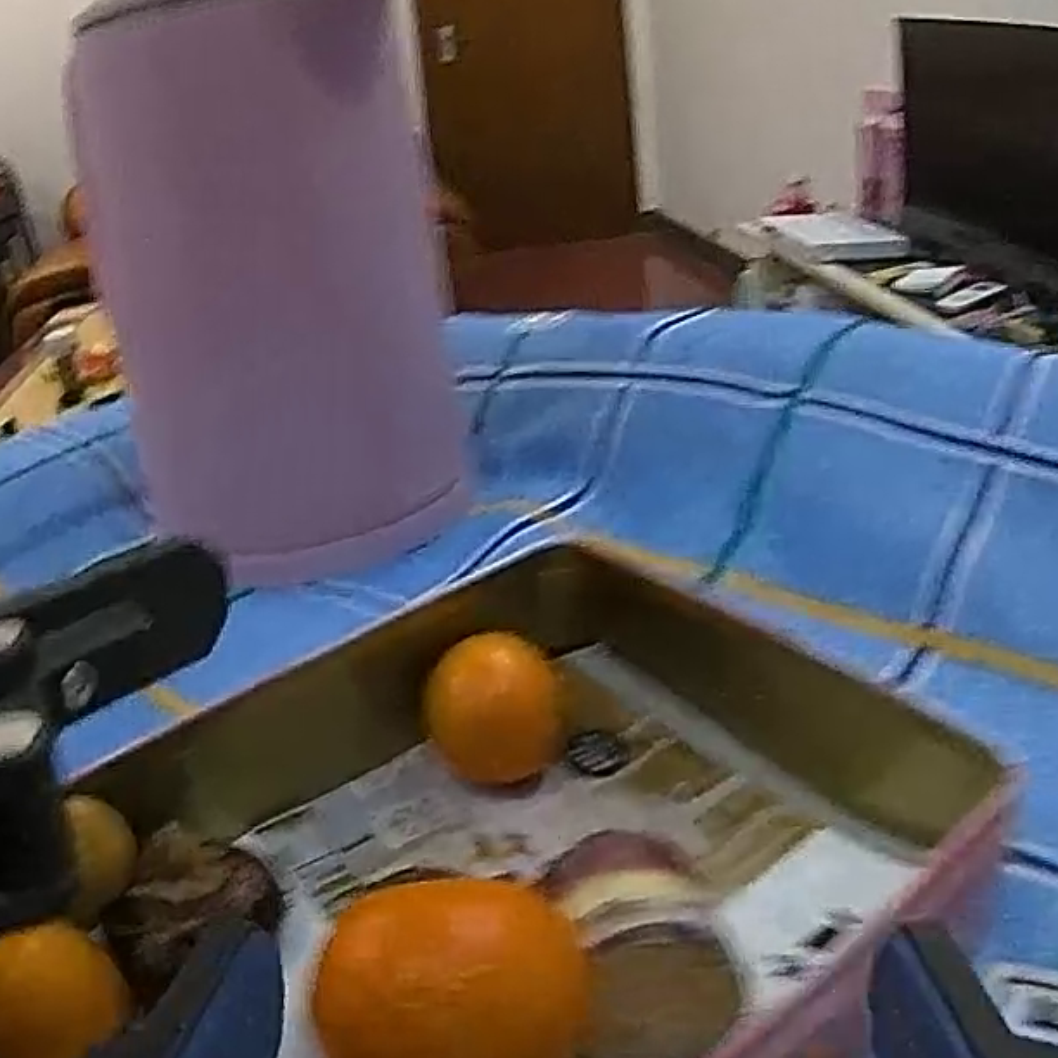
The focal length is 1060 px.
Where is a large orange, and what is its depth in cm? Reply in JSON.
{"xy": [448, 996], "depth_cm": 15.9}
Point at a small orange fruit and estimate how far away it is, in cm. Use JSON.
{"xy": [495, 692], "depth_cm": 26.6}
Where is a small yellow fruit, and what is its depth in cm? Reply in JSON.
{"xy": [102, 847], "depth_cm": 21.1}
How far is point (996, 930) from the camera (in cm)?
22.4
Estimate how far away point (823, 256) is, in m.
2.078
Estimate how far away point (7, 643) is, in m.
0.109
